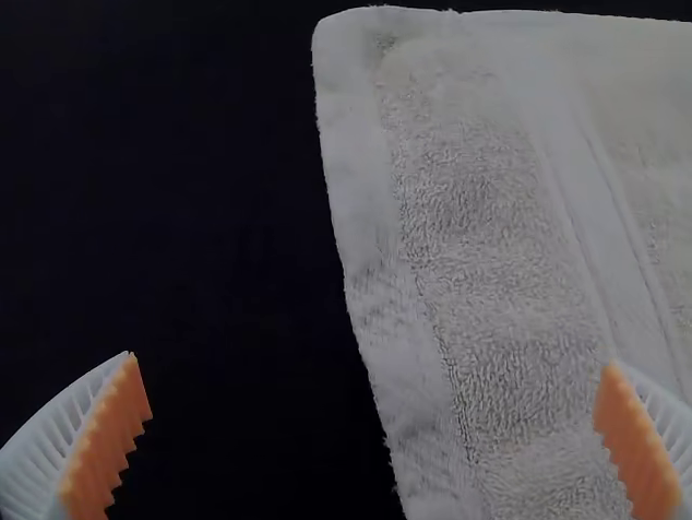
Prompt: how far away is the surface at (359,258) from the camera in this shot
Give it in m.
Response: 0.162 meters

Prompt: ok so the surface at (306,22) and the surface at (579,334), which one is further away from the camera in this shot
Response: the surface at (306,22)

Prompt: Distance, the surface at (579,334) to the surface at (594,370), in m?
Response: 0.011 meters

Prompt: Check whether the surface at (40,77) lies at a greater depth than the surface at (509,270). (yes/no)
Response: yes

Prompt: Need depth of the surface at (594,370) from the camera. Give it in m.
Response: 0.146 meters

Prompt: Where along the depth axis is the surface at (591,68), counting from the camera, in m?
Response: 0.195 meters

